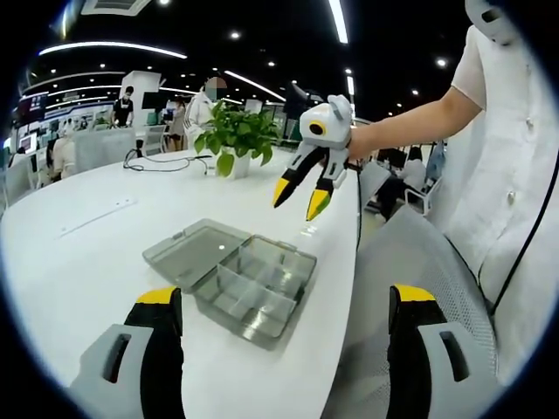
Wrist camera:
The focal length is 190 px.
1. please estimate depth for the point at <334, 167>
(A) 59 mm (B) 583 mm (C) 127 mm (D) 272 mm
D
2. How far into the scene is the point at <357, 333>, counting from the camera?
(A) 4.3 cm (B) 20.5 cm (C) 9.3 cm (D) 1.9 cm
B
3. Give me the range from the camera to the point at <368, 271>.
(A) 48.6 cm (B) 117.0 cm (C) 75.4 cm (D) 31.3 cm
D
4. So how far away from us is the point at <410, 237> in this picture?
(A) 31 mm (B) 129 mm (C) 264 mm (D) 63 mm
C
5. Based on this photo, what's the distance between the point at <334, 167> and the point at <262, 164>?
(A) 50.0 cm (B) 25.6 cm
A
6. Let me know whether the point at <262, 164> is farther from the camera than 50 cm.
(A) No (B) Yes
B
